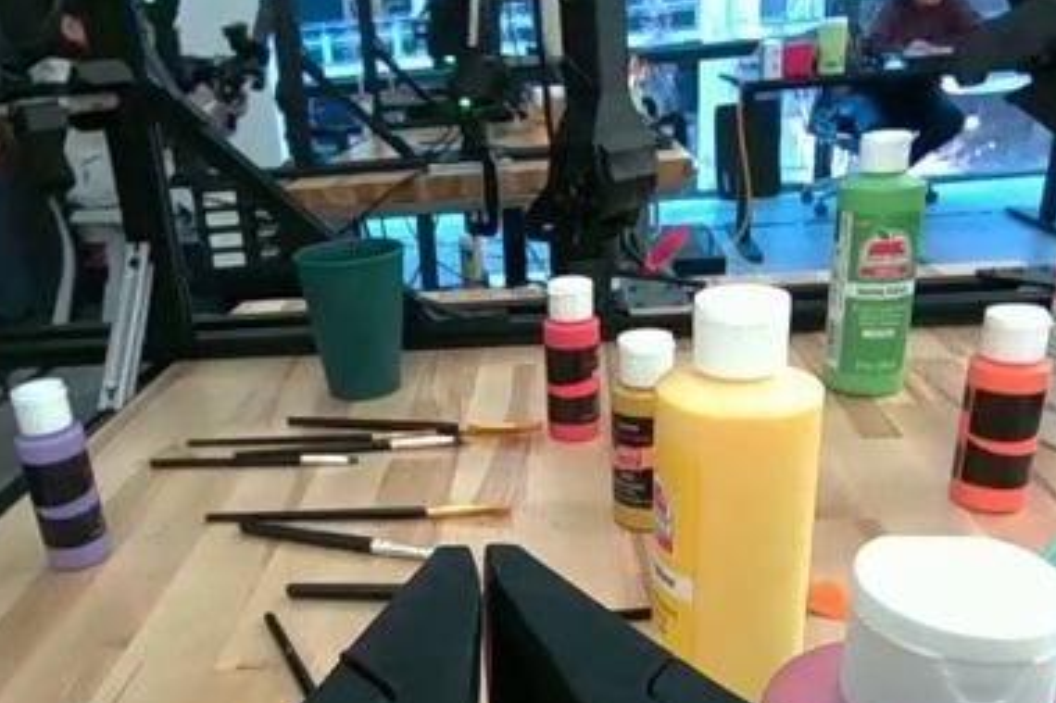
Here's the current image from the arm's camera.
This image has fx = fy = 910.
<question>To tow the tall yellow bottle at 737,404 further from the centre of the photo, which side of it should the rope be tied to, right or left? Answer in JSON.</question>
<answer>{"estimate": "right"}</answer>
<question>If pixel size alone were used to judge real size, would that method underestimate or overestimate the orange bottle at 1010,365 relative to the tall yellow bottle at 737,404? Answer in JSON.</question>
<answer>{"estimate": "underestimate"}</answer>
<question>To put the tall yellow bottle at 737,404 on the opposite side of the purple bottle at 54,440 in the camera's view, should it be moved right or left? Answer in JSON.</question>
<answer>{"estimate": "left"}</answer>
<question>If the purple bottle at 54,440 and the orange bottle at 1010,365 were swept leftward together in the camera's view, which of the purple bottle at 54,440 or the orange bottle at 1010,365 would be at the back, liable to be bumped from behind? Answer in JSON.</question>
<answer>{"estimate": "the orange bottle"}</answer>
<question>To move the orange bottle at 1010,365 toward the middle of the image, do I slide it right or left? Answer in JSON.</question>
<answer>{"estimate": "left"}</answer>
